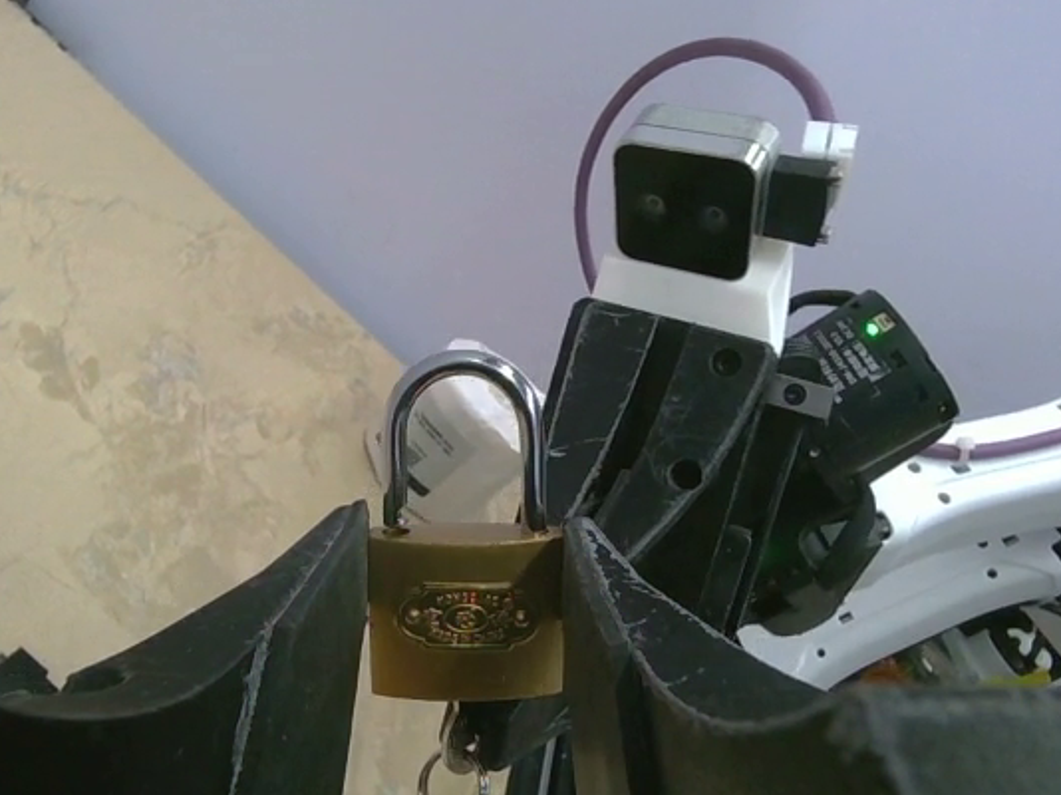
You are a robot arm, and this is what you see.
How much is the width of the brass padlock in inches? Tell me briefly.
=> 1.2 inches or so.
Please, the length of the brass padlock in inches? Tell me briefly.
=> Roughly 2.6 inches.
